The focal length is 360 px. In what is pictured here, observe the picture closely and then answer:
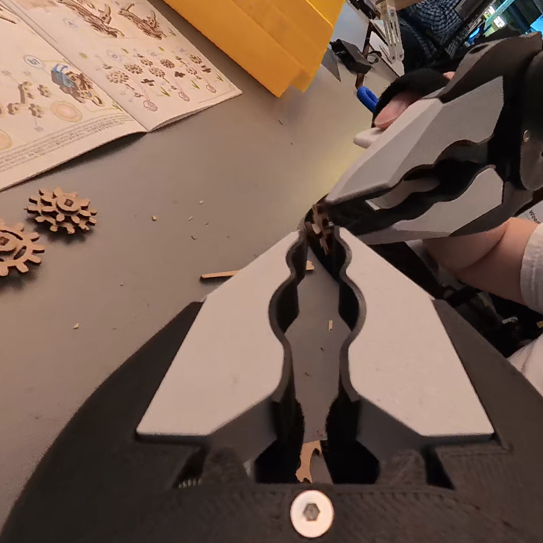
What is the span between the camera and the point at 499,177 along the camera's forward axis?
0.17 meters

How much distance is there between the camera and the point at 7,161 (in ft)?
0.67

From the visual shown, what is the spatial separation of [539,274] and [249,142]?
0.34 m

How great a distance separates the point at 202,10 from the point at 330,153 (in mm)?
200

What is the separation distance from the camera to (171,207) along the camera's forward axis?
25.1 centimetres

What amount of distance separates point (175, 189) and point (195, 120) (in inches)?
3.57

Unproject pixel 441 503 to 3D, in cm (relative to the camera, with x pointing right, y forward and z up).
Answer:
(2.4, 4.9, -3.3)

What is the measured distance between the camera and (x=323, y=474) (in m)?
0.21

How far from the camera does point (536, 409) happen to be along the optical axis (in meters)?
0.06

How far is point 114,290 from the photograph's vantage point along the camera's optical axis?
20.0cm

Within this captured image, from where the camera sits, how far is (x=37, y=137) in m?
0.22

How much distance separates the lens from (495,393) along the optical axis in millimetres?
65

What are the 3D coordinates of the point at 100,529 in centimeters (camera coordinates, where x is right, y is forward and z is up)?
(-2.3, 5.4, -3.5)

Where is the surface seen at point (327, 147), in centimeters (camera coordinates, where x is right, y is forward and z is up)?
(7.4, 44.6, 15.8)

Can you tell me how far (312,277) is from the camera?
0.30 m
